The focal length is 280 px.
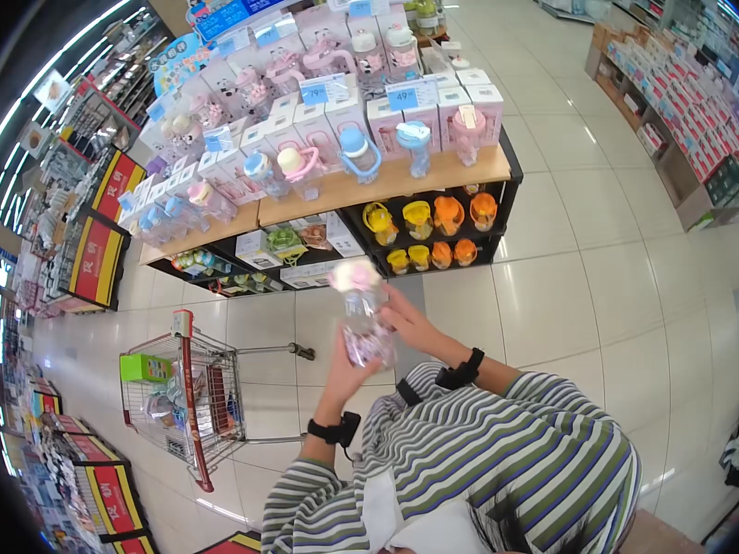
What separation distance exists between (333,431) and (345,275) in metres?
0.269

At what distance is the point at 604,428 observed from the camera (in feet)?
0.548

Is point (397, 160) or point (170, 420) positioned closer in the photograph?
point (397, 160)

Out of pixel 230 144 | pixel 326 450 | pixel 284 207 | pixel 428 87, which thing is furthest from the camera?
pixel 284 207

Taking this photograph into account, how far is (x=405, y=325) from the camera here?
0.456m

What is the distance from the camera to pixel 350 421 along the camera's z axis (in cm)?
46.7

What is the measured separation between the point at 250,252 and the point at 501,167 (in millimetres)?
1054

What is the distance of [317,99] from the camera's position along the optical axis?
68.1cm

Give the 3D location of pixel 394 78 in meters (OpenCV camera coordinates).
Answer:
(0.078, -0.691, 0.808)

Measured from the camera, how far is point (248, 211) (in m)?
0.967

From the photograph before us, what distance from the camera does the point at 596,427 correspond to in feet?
0.570

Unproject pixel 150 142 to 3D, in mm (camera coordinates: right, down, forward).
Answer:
(-999, -590, 882)

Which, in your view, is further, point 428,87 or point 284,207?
point 284,207

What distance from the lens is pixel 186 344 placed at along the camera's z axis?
69.2 centimetres

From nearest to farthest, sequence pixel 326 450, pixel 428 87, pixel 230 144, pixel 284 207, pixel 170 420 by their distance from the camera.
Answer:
pixel 326 450, pixel 428 87, pixel 230 144, pixel 284 207, pixel 170 420

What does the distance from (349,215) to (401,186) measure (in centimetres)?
20.2

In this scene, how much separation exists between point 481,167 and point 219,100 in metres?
0.987

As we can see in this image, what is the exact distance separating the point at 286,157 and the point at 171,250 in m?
0.793

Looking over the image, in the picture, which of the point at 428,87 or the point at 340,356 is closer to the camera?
the point at 340,356

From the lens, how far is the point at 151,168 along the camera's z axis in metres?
1.128

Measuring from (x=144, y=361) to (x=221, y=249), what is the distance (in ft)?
2.264

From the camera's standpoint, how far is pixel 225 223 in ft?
3.220

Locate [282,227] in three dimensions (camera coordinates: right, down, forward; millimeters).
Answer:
(-393, -220, 1221)
